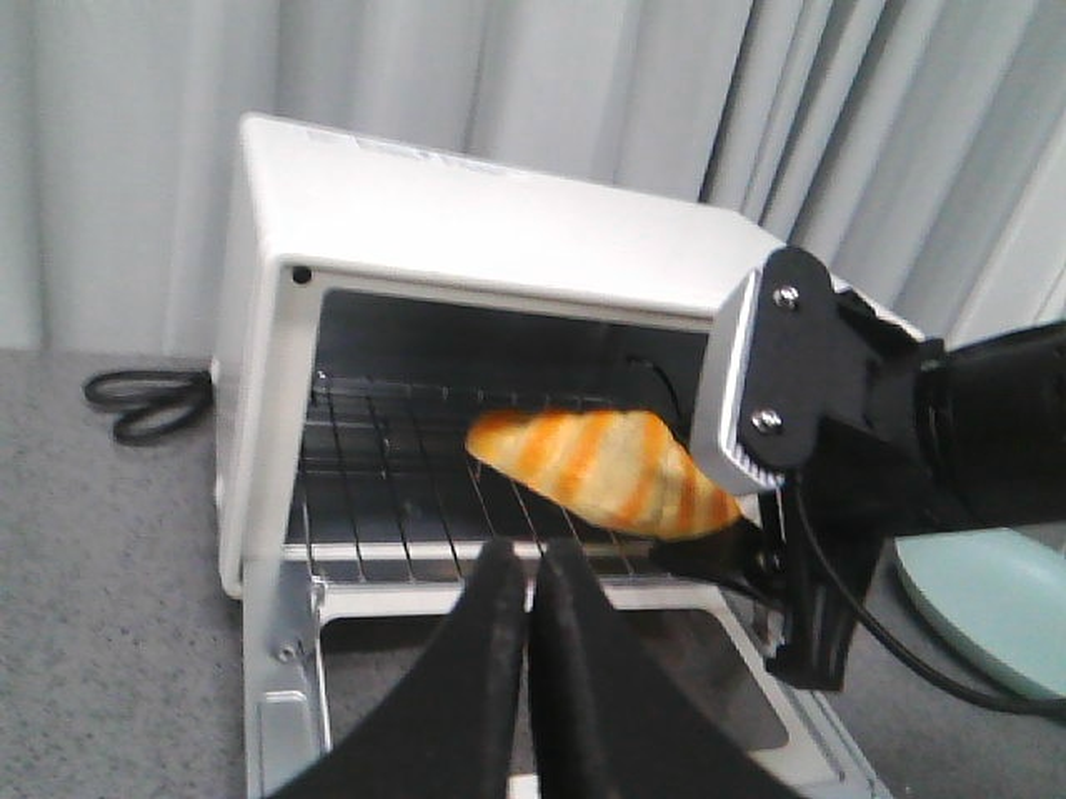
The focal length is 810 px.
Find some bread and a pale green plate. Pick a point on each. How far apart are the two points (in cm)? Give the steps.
Bread: at (617, 466), depth ≈ 42.0 cm
Pale green plate: at (990, 586), depth ≈ 59.8 cm
Offset in the image plane ≈ 30.8 cm
Depth offset = 59.8 − 42.0 = 17.8 cm
Total distance = √(offset in the image plane² + depth offset²) = √(30.8² + 17.8²) = 35.6 cm
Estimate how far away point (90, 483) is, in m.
0.474
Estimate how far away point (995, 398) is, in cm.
23.7
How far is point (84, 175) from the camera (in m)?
0.545
